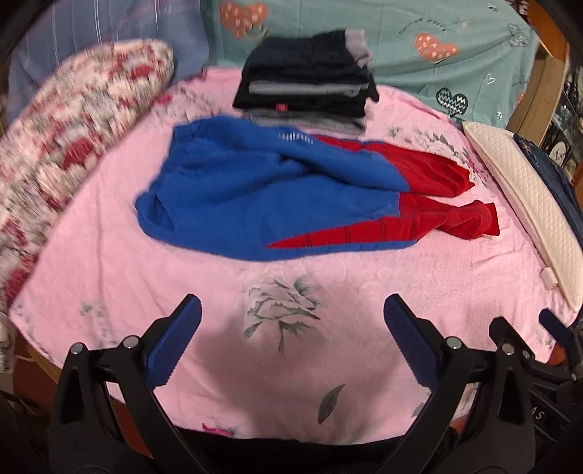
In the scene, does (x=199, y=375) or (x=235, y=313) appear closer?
(x=199, y=375)

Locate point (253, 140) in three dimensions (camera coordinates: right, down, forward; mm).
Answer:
(-56, -134, 307)

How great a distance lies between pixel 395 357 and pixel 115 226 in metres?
0.37

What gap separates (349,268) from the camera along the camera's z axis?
0.24m

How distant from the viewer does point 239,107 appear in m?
0.35

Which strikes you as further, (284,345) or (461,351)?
(284,345)

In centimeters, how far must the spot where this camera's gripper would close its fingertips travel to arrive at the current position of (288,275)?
9.6

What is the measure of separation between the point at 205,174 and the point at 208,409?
270 millimetres

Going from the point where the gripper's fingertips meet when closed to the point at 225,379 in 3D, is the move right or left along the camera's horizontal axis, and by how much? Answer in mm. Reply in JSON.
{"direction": "left", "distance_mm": 52}

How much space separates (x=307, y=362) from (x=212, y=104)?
20.44 inches

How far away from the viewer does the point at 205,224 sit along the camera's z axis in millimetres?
240

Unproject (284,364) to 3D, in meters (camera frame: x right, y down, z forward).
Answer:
(-0.006, 0.108, 0.161)

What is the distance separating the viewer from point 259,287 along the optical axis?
0.21 m

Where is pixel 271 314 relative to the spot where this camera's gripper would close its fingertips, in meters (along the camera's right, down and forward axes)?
(-0.017, 0.040, 0.062)

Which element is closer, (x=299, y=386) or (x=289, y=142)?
(x=299, y=386)

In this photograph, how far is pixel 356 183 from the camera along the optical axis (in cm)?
31.3

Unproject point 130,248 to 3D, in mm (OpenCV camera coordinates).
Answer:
(-199, 20, 224)

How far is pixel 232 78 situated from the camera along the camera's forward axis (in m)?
0.49

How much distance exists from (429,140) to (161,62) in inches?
28.50

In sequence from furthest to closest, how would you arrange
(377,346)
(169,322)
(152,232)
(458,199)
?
(458,199) > (152,232) > (377,346) > (169,322)

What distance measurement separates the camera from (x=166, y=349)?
6.8 centimetres

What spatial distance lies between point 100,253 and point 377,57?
76.5 cm

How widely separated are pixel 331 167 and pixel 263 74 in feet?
0.69

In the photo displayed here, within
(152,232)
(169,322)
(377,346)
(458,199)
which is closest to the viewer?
(169,322)

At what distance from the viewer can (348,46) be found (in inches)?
10.85

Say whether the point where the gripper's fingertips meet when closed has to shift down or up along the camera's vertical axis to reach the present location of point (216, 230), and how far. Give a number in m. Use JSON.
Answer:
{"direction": "up", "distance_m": 0.037}

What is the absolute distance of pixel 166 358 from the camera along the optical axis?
0.07m
